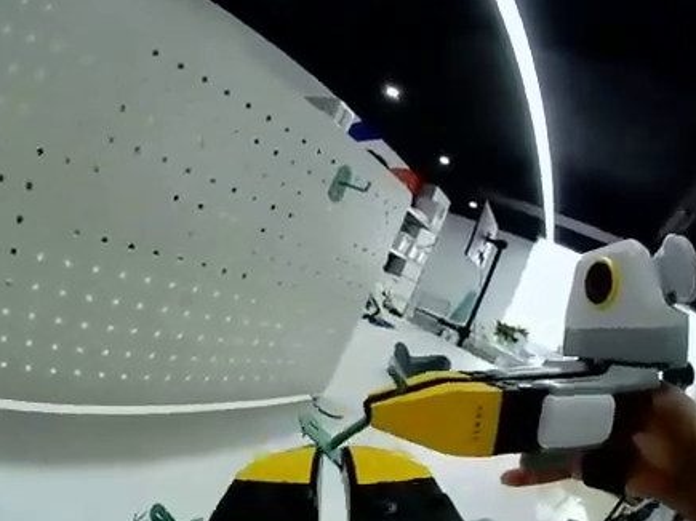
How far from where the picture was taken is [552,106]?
2.437m

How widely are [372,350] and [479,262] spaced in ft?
4.906

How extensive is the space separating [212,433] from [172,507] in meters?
0.127

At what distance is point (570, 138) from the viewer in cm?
270.4

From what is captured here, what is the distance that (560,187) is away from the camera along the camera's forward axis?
370.1 centimetres

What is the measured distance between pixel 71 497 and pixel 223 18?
125.07 inches

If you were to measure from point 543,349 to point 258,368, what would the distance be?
5.344m

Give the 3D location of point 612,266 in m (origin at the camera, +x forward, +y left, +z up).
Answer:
(0.133, -0.134, 0.000)

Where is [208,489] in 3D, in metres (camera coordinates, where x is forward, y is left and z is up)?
(0.233, 0.123, -0.205)

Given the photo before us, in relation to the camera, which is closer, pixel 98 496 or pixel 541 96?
pixel 98 496

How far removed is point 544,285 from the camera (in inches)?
188.84

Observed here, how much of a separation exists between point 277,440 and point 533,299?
541.1cm

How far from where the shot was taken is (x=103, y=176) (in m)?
0.203

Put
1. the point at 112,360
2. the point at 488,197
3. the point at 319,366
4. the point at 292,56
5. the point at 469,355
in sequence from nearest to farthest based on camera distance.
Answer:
the point at 112,360
the point at 319,366
the point at 469,355
the point at 292,56
the point at 488,197

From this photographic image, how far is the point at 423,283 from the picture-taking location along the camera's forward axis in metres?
5.153

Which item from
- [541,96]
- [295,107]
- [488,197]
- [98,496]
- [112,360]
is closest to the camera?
[98,496]

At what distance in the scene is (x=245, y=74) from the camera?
0.859 ft

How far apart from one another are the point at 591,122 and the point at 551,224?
2212 mm

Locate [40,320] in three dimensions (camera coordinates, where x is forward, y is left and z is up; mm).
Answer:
(187, 249, -43)

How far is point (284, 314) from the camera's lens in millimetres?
405

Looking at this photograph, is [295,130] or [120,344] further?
[295,130]

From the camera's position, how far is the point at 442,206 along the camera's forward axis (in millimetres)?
4953

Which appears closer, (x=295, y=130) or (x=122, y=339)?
(x=122, y=339)
